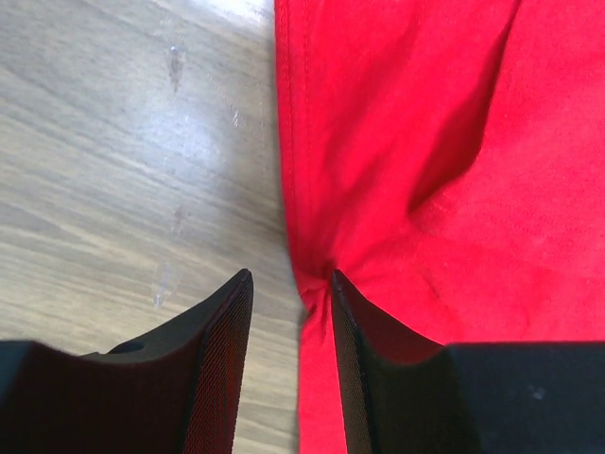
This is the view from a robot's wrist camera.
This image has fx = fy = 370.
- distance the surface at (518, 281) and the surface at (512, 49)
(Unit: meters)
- 0.102 m.
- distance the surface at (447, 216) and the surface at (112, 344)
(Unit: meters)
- 0.169 m.
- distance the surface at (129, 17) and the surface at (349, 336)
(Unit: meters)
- 0.123 m.
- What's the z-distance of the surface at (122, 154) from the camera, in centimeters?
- 14.1 cm.
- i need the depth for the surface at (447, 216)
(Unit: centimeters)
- 15.1 cm.
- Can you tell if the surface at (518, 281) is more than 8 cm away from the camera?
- Yes.
